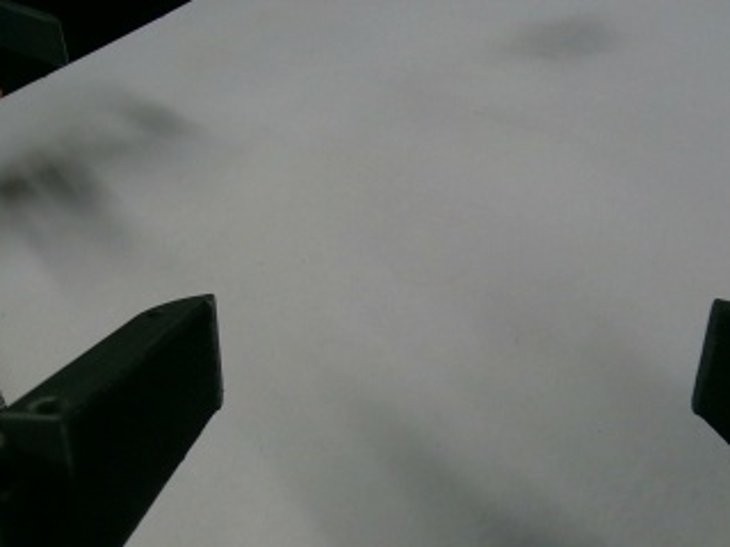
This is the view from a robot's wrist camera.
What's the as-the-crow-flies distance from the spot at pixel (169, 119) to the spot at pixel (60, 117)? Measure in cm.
12.6 cm

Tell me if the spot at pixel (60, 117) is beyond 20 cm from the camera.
yep

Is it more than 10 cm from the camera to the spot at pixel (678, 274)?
yep

